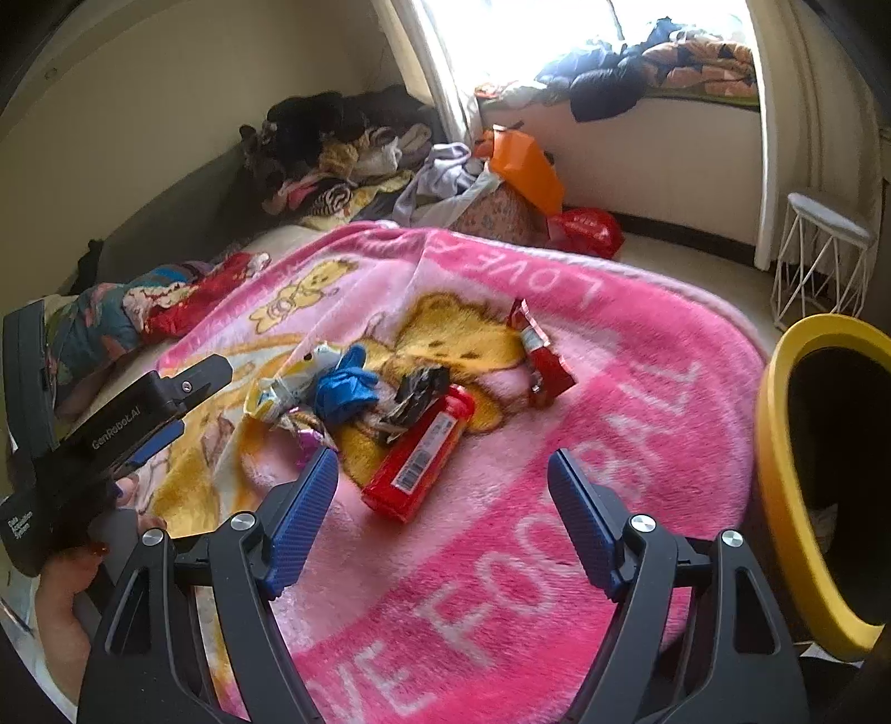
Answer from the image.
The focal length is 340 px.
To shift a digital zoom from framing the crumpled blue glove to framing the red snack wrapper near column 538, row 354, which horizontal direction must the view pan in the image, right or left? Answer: right
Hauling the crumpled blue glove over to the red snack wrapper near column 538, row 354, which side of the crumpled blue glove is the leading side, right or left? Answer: right
